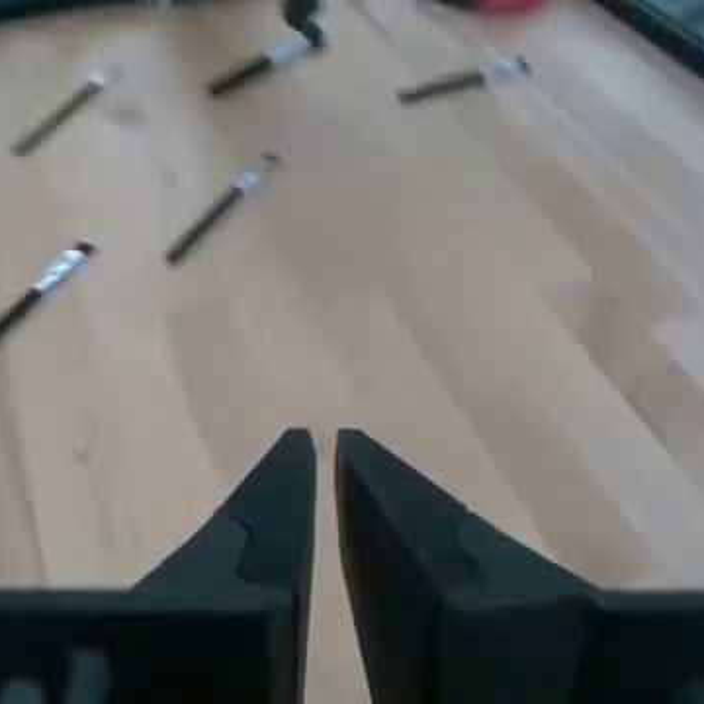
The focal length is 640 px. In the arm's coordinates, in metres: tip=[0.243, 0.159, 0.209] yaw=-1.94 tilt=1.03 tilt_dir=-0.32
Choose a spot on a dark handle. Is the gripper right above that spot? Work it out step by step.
Dark handle: pixel (16, 311)
Spot straight below the gripper: (333, 700)
Error right in the picture ≈ -0.197 m
Error up in the picture ≈ 0.225 m
Picture right, in the arm's axes = (cos(yaw), sin(yaw)) = (cos(-1.94), sin(-1.94)) = (-0.361, -0.933)
Picture up, in the arm's axes = (-sin(yaw), cos(yaw)) = (0.933, -0.361)
Move = error right * picture right + error up * picture up = -0.197 * (-0.361, -0.933) + 0.225 * (0.933, -0.361) = (0.281, 0.103) m
New position = tip + move = (0.243, 0.159) + (0.281, 0.103) = (0.524, 0.262) m
Distance to move = sqrt(0.281^2 + 0.103^2) = 0.299 m
Lined up (within 0.02 m)? 0.299 >= 0.02, so no
